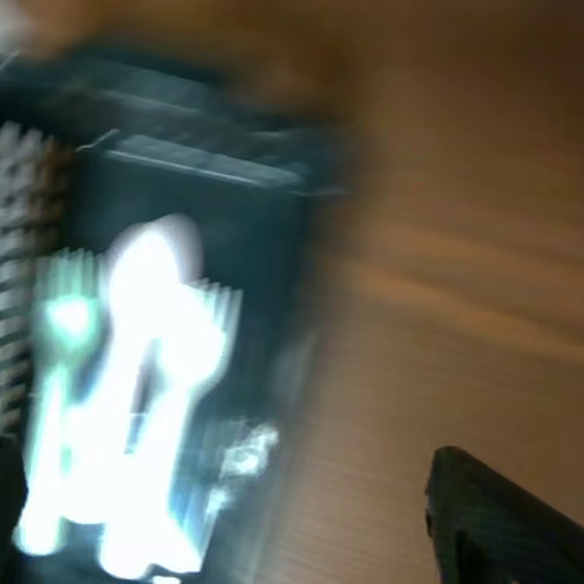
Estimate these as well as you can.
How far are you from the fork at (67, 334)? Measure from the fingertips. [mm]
172
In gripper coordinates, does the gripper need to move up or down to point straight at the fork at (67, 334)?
down
